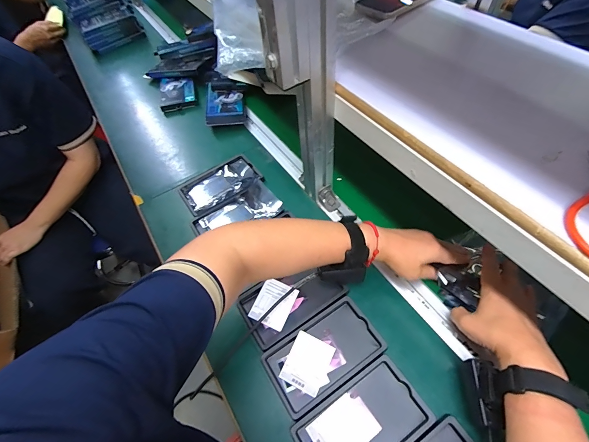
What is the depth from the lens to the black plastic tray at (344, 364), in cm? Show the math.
Opposite edges: (279, 392), (370, 324)
True size across the line of sight ≈ 16.3 cm
Size in the image = √((370 - 279)² + (392 - 324)²) = 114 px
Focal length ≈ 300 px
Depth = focal length × true size / size in the image = 300 × 16.3 / 114 = 42.9 cm
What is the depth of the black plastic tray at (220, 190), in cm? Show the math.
Opposite edges: (186, 204), (253, 166)
True size across the line of sight ≈ 15.9 cm
Size in the image = √((253 - 186)² + (204 - 166)²) = 77 px
Depth = focal length × true size / size in the image = 300 × 15.9 / 77 = 61.9 cm
